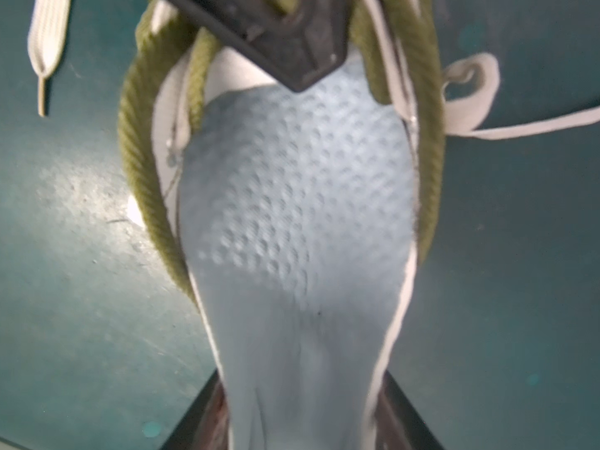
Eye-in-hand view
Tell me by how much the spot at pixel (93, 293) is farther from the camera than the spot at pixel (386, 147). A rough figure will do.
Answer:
0.10 m
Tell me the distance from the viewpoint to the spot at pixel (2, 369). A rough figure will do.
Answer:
0.17 m
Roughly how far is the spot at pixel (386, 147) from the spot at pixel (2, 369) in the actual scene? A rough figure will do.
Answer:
0.25 m
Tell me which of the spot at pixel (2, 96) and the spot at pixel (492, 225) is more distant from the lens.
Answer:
the spot at pixel (492, 225)
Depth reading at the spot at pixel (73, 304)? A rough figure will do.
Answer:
0.16 m
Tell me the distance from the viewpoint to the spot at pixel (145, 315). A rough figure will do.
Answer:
0.17 m
